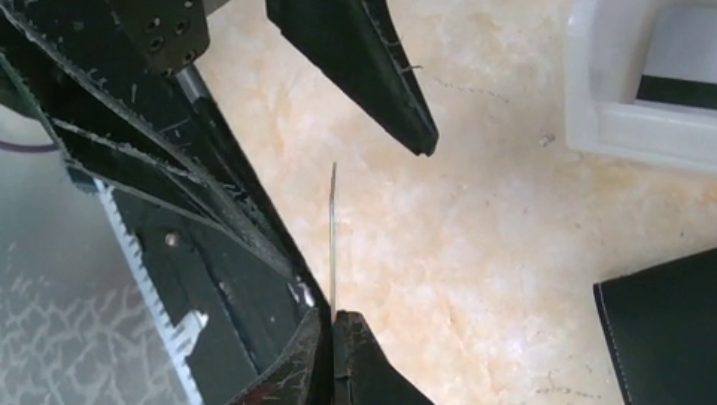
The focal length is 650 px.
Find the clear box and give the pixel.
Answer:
[602, 49]

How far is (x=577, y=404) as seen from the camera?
12.69 inches

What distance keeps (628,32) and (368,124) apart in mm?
158

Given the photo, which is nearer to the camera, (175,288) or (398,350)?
(398,350)

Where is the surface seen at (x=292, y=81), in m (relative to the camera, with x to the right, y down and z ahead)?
(-0.045, -0.082, 0.443)

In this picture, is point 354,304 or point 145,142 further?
point 354,304

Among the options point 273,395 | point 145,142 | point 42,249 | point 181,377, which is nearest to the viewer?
point 273,395

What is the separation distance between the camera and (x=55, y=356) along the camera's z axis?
539 mm

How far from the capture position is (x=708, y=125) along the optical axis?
0.27m

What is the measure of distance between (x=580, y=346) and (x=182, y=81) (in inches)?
13.64

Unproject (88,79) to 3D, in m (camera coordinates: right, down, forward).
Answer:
(-0.059, -0.027, 0.142)

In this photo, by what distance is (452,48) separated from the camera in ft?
1.25

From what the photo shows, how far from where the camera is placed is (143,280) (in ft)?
1.61

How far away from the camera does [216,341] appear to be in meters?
0.45

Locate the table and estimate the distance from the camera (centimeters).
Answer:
[498,213], 35.6 centimeters

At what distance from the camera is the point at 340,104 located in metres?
0.42

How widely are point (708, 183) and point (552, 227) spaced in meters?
0.08

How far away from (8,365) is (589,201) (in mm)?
524

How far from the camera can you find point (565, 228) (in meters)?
0.34
